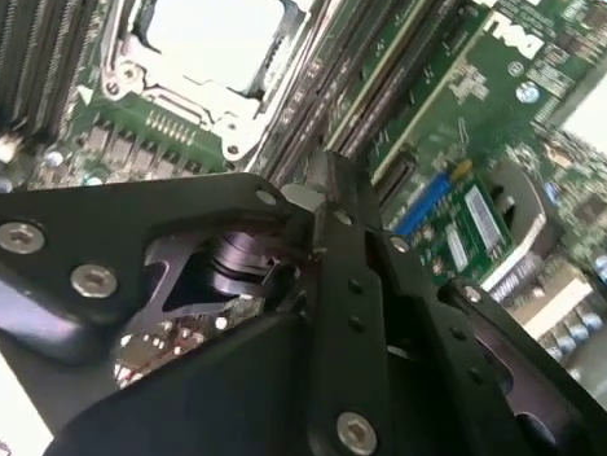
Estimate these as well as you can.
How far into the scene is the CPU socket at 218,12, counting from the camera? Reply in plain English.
The distance from the camera to the CPU socket at 218,12 is 18.7 cm.
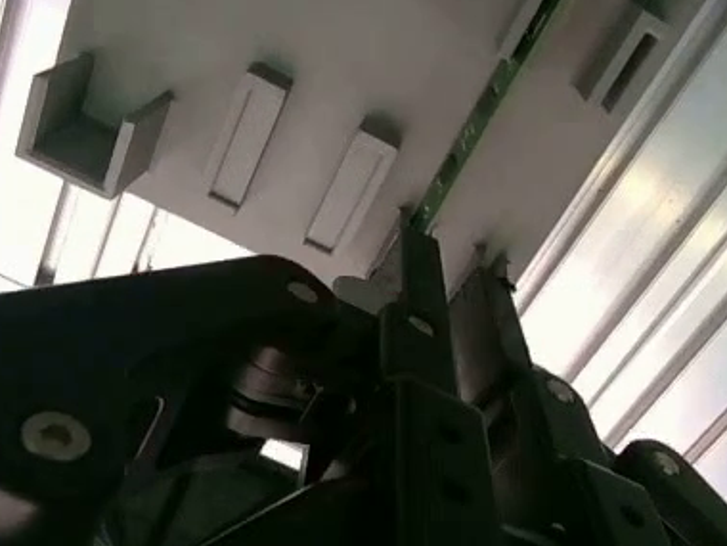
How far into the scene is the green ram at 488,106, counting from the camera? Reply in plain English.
The distance from the camera to the green ram at 488,106 is 29.0 cm.
